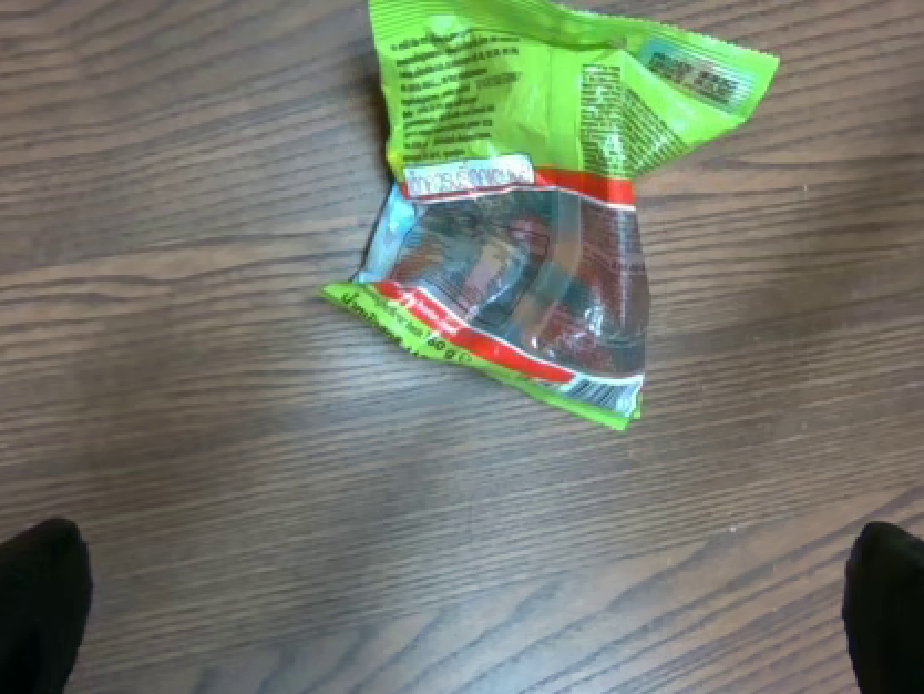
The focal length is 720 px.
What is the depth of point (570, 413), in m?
0.304
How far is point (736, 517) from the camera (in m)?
0.316
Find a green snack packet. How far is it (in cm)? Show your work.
Pixel: (550, 96)
Opposite edges: (447, 360), (577, 11)
Size in pixels = sqrt((577 - 447)^2 + (360 - 11)^2) = 372 px
True size: about 12.8 cm
Distance = focal length * true size / size in pixels = 720 * 12.8 / 372 = 24.8 cm
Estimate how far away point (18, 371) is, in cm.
26.7
